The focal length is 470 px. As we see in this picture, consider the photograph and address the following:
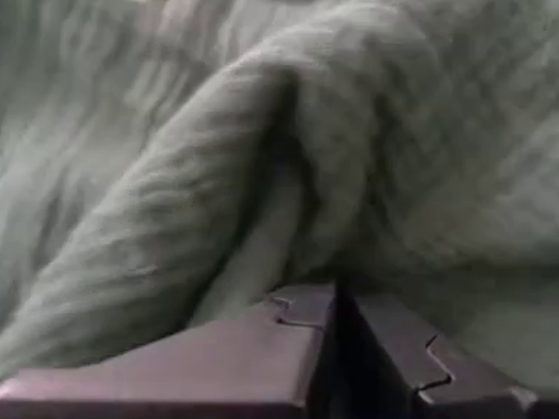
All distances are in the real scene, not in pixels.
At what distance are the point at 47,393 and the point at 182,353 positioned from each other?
2.2 centimetres

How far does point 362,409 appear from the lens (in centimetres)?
8.2

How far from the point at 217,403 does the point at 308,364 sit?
0.073 ft

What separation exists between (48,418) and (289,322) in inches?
1.63

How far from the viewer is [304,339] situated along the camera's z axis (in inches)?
2.51

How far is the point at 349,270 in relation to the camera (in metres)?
0.108

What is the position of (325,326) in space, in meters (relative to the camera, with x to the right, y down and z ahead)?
(0.007, 0.019, 0.075)

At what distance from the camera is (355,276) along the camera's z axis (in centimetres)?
10.3

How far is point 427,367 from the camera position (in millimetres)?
63

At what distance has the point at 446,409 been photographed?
0.049 meters

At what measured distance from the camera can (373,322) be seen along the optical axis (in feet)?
0.256

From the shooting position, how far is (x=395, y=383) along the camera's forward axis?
0.208ft

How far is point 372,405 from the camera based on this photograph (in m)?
0.076

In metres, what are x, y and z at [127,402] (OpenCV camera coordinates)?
(-0.011, 0.014, 0.035)

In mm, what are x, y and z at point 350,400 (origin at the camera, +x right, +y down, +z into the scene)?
(14, 37, 90)
